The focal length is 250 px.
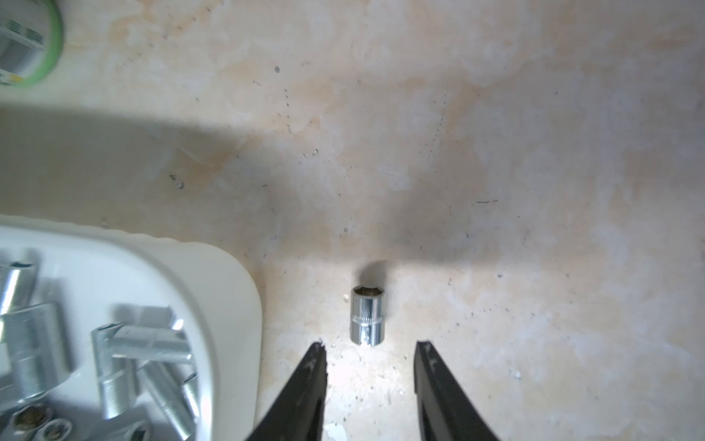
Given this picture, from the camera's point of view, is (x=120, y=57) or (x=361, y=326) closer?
(x=361, y=326)

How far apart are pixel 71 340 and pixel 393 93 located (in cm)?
24.6

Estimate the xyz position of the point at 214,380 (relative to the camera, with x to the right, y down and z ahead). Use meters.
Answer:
(-0.053, 0.055, 0.088)

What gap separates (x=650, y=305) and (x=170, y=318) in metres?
0.29

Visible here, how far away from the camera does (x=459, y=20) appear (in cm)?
14.2

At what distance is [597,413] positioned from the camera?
146mm

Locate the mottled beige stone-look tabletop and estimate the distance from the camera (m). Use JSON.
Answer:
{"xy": [496, 152], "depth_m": 0.143}

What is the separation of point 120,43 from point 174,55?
0.04 m

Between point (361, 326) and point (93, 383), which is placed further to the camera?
point (93, 383)

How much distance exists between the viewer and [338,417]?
0.15 meters

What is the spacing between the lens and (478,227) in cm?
14.5

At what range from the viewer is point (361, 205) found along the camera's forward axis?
0.15m

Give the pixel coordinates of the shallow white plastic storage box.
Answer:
[228, 274]

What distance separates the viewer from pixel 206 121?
0.15 metres

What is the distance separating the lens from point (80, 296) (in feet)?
0.51

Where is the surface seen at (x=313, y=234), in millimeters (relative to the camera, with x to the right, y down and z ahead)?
(-29, 11, 149)

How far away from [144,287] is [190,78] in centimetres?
12.3

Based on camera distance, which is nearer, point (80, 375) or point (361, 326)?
point (361, 326)

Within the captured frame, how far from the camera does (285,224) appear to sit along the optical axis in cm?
14.9
